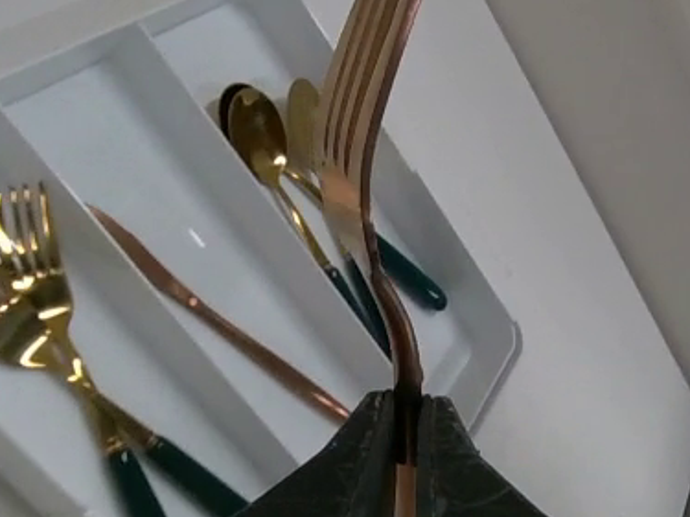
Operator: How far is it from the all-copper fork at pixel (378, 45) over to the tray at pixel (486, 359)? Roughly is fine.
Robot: 362 mm or so.
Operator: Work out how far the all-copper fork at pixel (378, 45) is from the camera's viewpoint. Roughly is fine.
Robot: Looks like 118 mm.
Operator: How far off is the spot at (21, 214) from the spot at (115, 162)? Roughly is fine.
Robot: About 55 mm.
